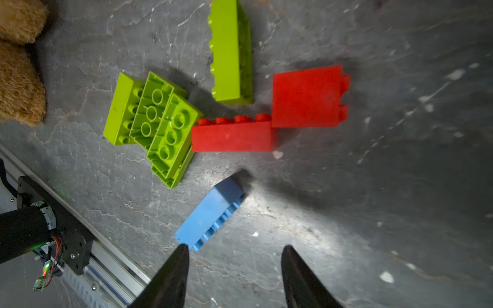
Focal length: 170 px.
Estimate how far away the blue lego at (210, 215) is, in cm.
13.2
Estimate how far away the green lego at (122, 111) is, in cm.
15.5
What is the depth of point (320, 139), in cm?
13.0
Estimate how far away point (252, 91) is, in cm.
14.3
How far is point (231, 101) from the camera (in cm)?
13.1
